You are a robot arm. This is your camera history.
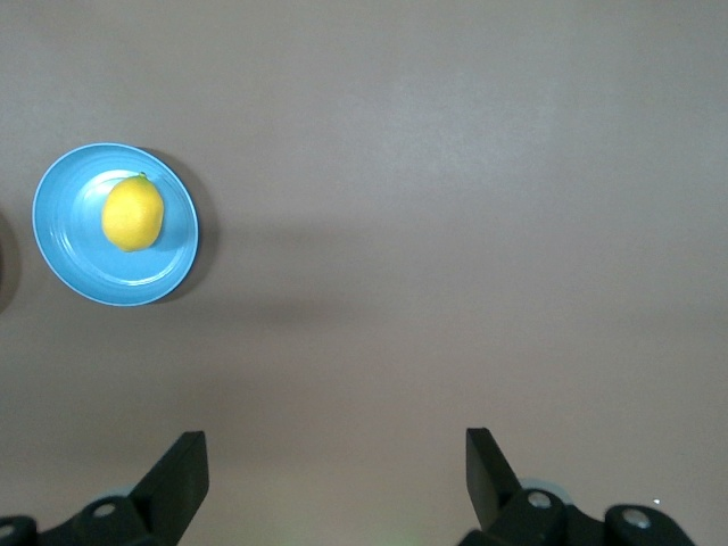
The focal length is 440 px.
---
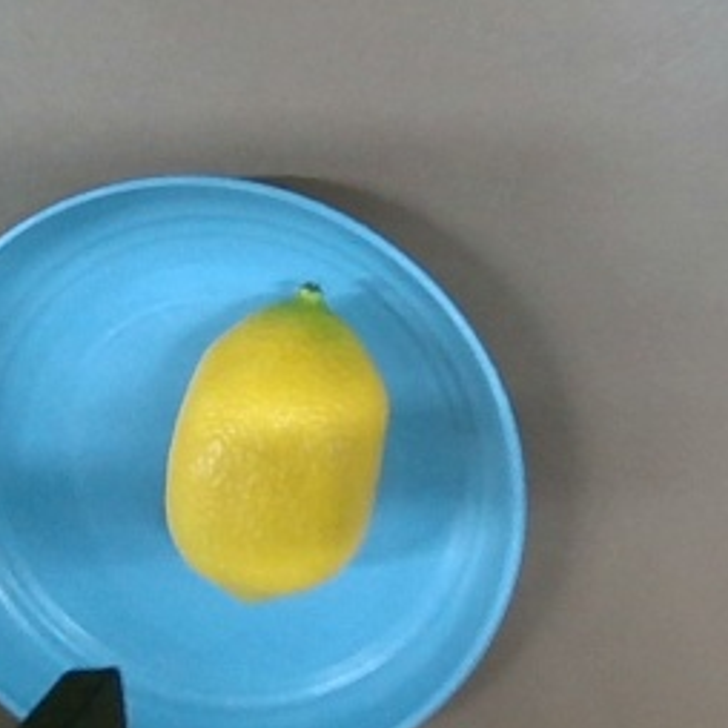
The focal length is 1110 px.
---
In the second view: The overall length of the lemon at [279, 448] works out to 9 centimetres.
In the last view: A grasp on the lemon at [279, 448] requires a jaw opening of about 6 centimetres.
